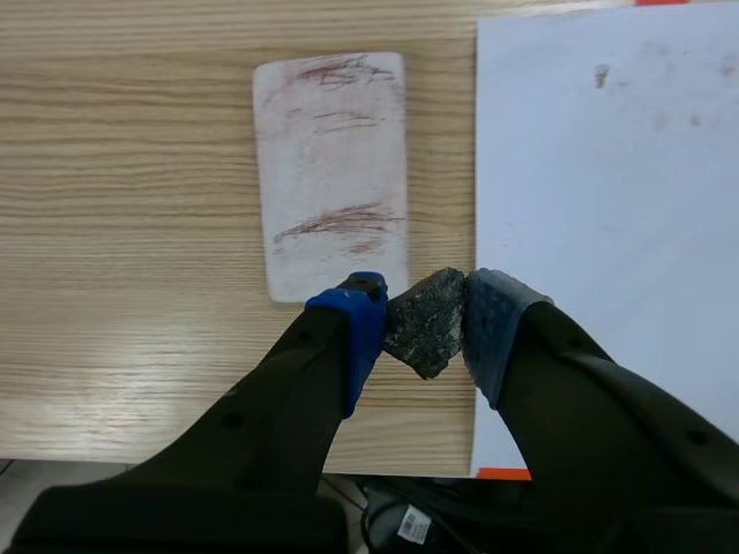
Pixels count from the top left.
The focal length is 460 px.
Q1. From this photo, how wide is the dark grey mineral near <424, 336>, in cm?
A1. 2

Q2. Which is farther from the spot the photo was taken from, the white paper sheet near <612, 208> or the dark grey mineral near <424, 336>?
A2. white paper sheet

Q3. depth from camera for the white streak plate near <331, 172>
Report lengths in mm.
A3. 185

